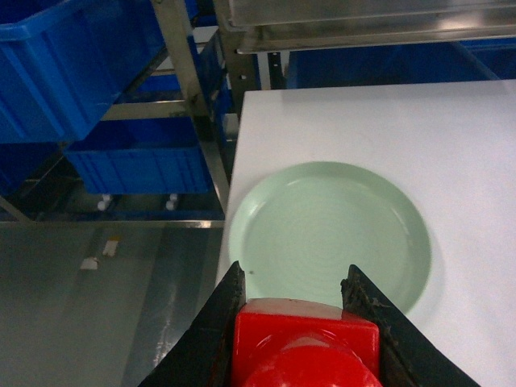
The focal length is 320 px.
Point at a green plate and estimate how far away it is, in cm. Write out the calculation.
Position in the image: (330, 234)
Edges: (232, 223), (430, 243)
Span in pixels = √((430 − 232)² + (243 − 223)²) = 199 px
Physical span ≈ 18.1 cm
Depth = focal length × physical span / span in pixels = 320 × 18.1 / 199 = 29.1 cm
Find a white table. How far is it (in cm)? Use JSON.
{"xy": [468, 145], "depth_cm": 37.2}
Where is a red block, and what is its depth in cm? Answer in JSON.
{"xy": [305, 351], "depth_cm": 6.0}
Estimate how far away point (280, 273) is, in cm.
29.0
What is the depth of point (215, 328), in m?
0.070
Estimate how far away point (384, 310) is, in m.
0.078
